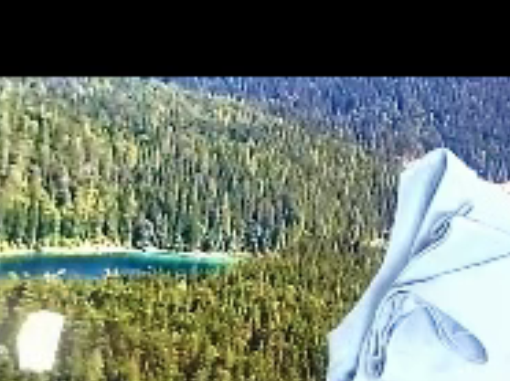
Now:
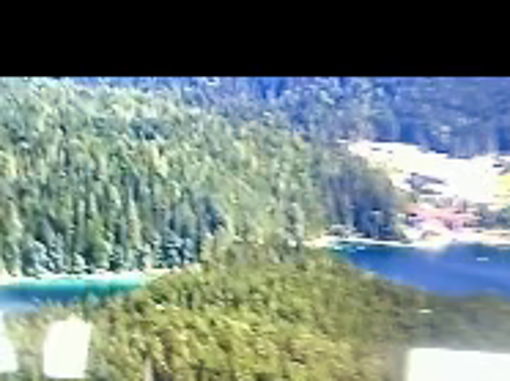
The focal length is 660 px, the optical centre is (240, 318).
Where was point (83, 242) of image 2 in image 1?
[183, 224]
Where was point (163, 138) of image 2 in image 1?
[254, 141]
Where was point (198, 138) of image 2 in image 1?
[281, 144]
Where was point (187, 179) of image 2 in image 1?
[271, 178]
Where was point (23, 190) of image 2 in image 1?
[140, 175]
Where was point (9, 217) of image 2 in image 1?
[127, 197]
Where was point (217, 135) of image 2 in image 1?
[297, 143]
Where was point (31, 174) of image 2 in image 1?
[148, 162]
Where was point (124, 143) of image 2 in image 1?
[223, 143]
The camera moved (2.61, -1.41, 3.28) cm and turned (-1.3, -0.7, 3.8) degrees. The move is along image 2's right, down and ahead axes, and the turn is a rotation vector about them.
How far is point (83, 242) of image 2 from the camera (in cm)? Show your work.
Match in image 1: (183, 224)
Lens distortion: small
With the camera's turn undone = (183, 224) rotated by (1.3, 0.7, -3.8) degrees = (184, 213)
Disparity in x = 184 - 83 = 101 px
Pixels from centre = 184 - 240 = -56 px
Depth = (focal length * move right - pixels from centre * move ahead) / disparity = (660 * 2.61 - (-56) * 3.28) / 101 = (1722.6 - (-183.68)) / 101 = 1906.28 / 101 = 18.9 cm
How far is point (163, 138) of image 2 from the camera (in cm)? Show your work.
Match in image 1: (254, 141)
Lens distortion: small
With the camera's turn undone = (254, 141) rotated by (1.3, 0.7, -3.8) degrees = (250, 124)
Disparity in x = 250 - 163 = 87 px
Pixels from centre = 250 - 240 = 10 px
Depth = (focal length * move right - pixels from centre * move ahead) / disparity = (660 * 2.61 - 10 * 3.28) / 87 = (1722.6 - 32.8) / 87 = 1689.8 / 87 = 19.4 cm
